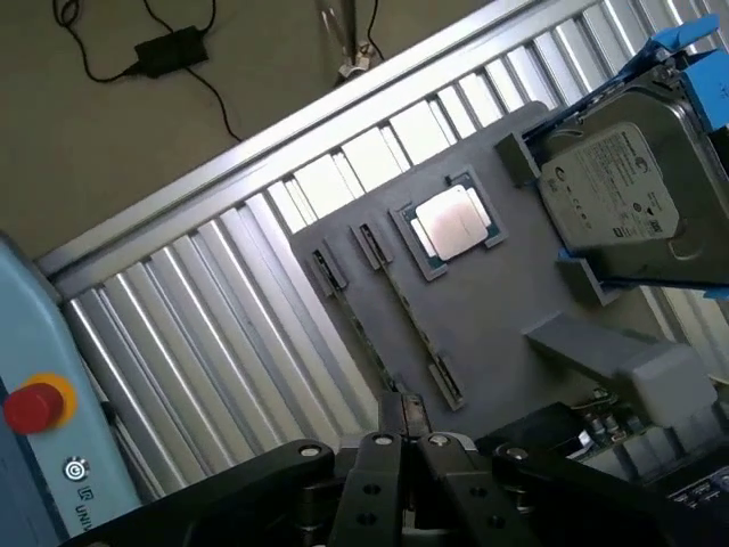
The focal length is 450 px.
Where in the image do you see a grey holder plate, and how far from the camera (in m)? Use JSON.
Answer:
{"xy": [477, 318], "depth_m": 0.323}

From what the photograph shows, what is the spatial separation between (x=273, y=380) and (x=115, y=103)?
1.16 metres

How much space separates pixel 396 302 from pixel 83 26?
4.371ft

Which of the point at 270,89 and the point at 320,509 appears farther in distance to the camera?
the point at 270,89

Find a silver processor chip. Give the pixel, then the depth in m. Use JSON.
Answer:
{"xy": [452, 221], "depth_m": 0.306}

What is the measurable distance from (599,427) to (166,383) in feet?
0.97

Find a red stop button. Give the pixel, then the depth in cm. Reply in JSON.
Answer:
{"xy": [35, 403], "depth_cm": 27.0}

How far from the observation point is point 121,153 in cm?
118.1

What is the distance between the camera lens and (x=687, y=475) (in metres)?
0.32

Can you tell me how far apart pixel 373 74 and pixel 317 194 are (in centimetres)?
9.5

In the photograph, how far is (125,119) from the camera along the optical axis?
117.8cm

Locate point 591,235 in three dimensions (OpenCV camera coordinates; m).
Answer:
(0.141, -0.027, 0.276)

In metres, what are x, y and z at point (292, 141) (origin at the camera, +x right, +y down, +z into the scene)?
(-0.052, -0.101, 0.329)

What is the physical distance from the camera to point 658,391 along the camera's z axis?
186 millimetres

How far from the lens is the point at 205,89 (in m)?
1.17

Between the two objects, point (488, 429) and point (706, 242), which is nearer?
point (706, 242)

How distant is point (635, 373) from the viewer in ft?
0.62

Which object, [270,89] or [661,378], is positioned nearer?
[661,378]

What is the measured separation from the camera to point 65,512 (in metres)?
0.29

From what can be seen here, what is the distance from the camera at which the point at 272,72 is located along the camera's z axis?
1.17m
